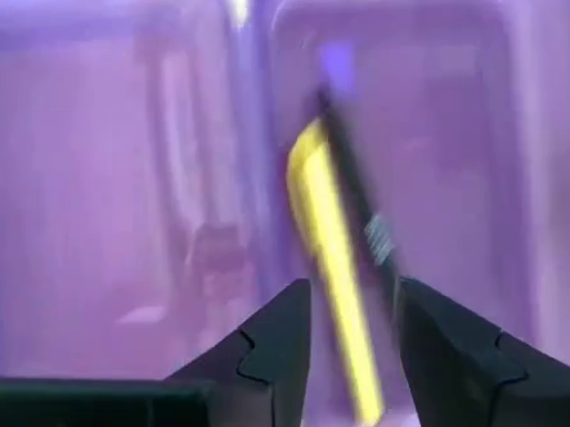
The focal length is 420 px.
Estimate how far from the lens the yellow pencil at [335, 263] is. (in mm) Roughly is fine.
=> 176
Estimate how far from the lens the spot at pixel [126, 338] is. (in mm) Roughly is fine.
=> 172
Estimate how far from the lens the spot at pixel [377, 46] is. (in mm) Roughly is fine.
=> 179
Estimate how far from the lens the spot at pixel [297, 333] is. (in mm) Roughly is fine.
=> 78
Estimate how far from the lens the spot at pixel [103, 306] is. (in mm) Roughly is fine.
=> 172
